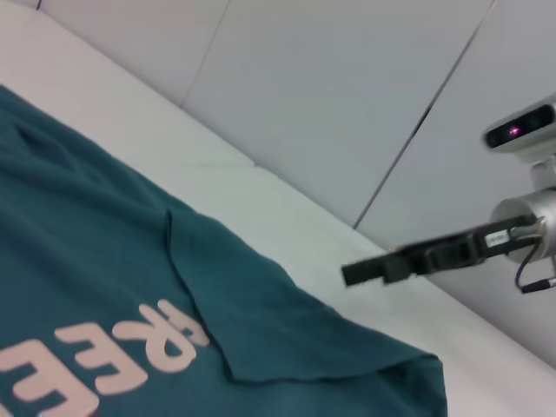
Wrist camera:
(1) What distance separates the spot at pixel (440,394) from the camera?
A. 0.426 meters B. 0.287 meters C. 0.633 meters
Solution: A. 0.426 meters
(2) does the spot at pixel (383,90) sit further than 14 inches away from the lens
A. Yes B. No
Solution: A. Yes
